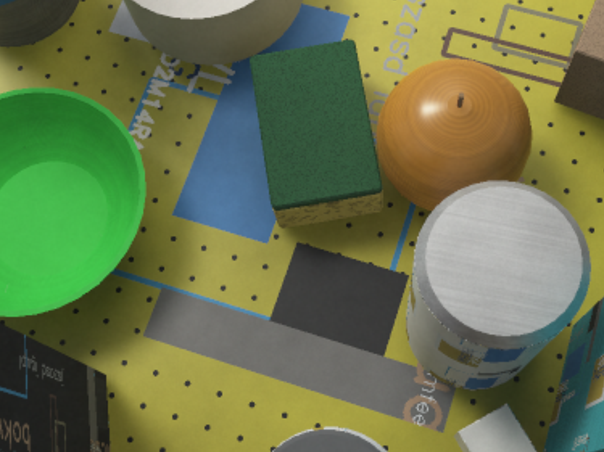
What distance is point 500,356 from the camera at (m)? A rough figure will do.

Approximately 0.32 meters.

How far off is point 498,126 from whoever took this picture (m)? A rough figure will do.

Estimated at 0.39 meters.

Between point 131,5 and point 498,126, how far is it (m)? A rough figure will do.

Looks like 0.21 meters.

What's the depth of point 192,31 in this frame (m)? A rough figure will do.

The camera is 0.46 meters from point 192,31.

Q: distance between point 550,110 and point 448,367 (m)? A rough figure will do.

About 0.17 meters apart.

Depth to point 73,127, please. Answer in m. A rough figure will do.

Roughly 0.47 meters.

Is point 131,5 nearer to the camera than point 448,367, or the other way round?

Closer: point 448,367

